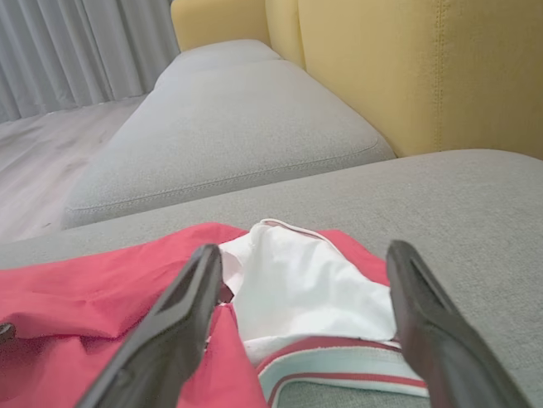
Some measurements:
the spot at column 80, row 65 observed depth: 3.527 metres
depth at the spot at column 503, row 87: 0.568 metres
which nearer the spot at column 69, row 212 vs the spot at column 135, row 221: the spot at column 135, row 221
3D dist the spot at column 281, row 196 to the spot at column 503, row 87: 0.380 metres
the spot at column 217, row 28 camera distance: 2.764 metres
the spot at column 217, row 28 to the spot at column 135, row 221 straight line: 2.601 metres
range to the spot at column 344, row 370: 0.212 metres
